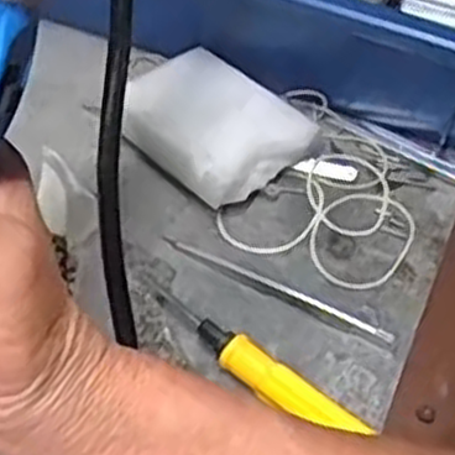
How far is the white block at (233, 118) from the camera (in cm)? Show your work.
Opposite edges: (139, 75), (274, 179)
Actual span ≈ 8.2 cm
Apparent span = √((274 - 139)² + (179 - 75)²) = 170 px
Focal length ≈ 930 px
Depth = focal length · actual span / apparent span = 930 · 8.2 / 170 = 44.9 cm
